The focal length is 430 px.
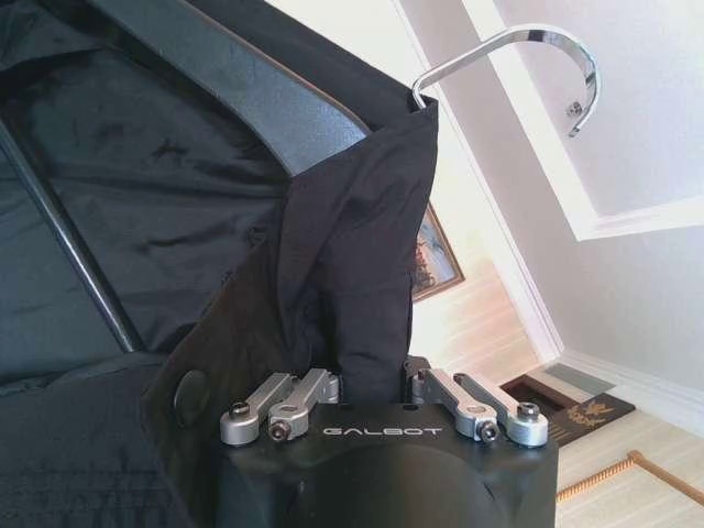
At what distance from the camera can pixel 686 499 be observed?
1.784 metres

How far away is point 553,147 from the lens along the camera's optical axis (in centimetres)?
272.9

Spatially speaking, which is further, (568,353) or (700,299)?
(568,353)

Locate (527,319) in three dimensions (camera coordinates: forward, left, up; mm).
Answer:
(3733, -1570, -459)

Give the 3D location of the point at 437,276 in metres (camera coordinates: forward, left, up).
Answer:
(3.713, -0.778, -0.084)

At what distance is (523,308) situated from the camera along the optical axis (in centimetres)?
373.3

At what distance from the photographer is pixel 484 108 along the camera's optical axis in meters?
3.148

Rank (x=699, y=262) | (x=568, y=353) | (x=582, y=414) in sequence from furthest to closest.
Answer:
(x=568, y=353) → (x=582, y=414) → (x=699, y=262)

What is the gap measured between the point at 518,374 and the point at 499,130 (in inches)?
81.10

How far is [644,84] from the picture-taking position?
1911 mm

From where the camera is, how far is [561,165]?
8.951ft

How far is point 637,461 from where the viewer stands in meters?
2.098

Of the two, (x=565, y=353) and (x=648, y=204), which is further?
(x=565, y=353)

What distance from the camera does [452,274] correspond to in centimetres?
371.6

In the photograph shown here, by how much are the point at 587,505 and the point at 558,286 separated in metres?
1.724

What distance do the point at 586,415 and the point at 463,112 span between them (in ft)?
7.863

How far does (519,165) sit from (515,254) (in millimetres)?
940
